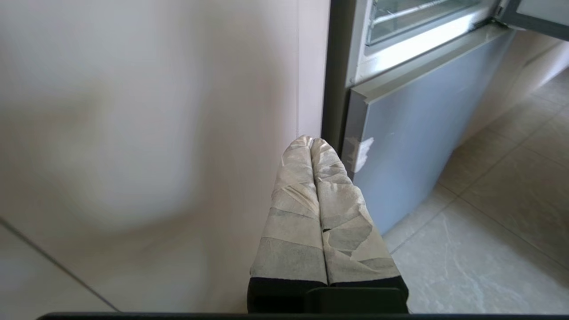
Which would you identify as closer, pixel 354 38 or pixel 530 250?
pixel 354 38

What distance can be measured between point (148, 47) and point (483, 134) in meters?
1.833

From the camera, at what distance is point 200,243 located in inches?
25.08

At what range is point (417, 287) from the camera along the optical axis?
1.088 metres

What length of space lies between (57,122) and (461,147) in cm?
174.5

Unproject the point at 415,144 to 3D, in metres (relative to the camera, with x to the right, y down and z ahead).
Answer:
(0.376, -0.049, 0.827)

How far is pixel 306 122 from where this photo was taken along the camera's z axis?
0.614 metres

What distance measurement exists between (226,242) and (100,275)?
0.262 m

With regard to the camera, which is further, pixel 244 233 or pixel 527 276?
pixel 527 276

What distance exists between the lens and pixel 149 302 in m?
0.655

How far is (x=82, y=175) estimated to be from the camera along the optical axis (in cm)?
39.3

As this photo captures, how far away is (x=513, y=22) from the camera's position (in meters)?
0.765

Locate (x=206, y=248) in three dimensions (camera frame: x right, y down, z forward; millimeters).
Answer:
(-171, 195, 663)

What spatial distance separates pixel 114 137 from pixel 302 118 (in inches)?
13.38

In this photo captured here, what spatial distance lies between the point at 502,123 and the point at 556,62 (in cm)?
46.2

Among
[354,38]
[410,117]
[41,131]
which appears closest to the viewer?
[41,131]

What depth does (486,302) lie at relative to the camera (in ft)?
3.431

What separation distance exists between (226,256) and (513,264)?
1.136 metres

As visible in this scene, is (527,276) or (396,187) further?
(527,276)

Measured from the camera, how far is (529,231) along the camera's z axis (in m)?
1.233

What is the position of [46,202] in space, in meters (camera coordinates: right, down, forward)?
(-0.310, 0.054, 0.386)

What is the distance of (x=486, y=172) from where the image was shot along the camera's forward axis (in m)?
1.459

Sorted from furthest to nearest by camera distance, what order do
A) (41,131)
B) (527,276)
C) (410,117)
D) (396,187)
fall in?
(527,276) → (396,187) → (410,117) → (41,131)
